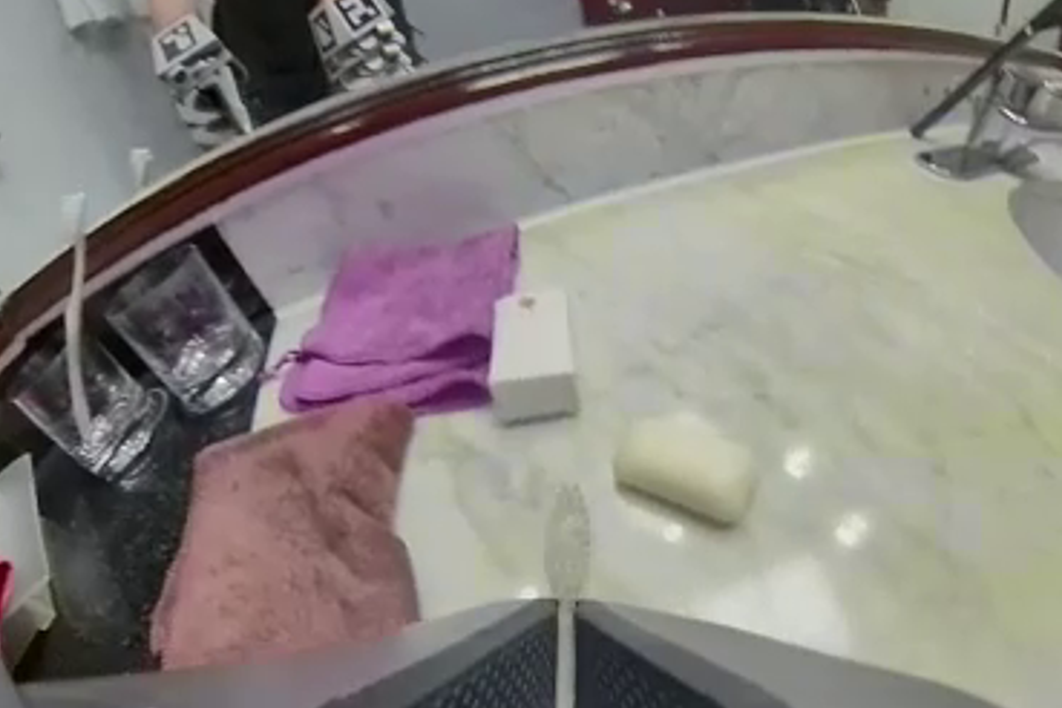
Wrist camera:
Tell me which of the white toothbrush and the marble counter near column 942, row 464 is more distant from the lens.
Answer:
the marble counter
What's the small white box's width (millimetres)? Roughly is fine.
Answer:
39 mm
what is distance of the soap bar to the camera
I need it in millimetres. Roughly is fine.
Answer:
163 mm
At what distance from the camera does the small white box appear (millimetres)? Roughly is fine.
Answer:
201 mm
